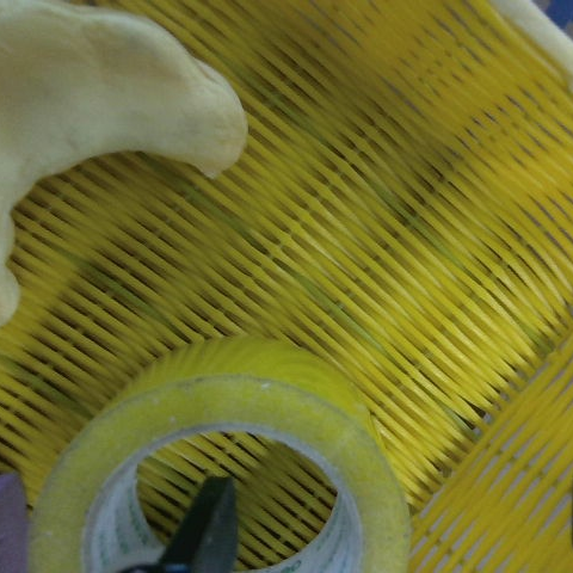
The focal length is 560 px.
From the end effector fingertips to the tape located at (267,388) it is 2 inches.
